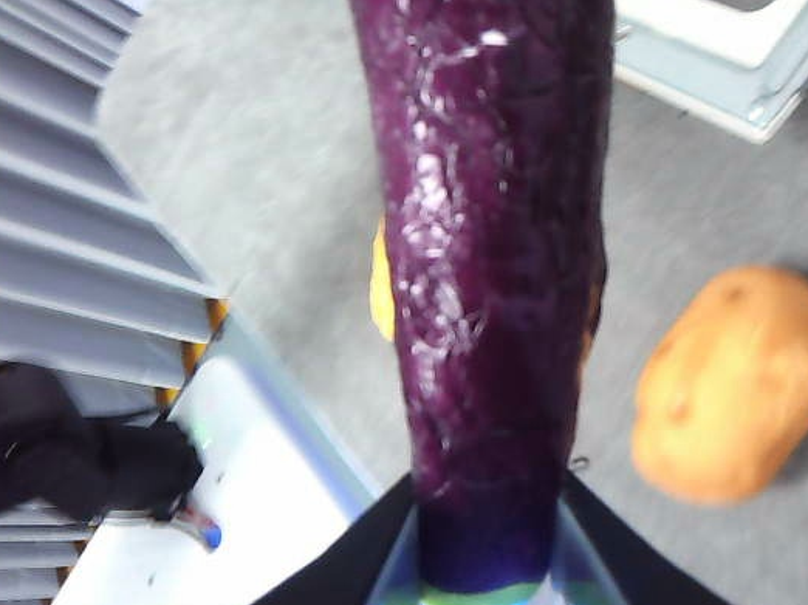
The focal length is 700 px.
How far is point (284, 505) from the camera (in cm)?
43.3
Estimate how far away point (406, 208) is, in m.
0.091
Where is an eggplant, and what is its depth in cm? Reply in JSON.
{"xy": [489, 76], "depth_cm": 8.0}
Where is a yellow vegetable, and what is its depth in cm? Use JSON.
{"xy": [734, 386], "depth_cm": 24.5}
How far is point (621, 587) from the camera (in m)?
0.089
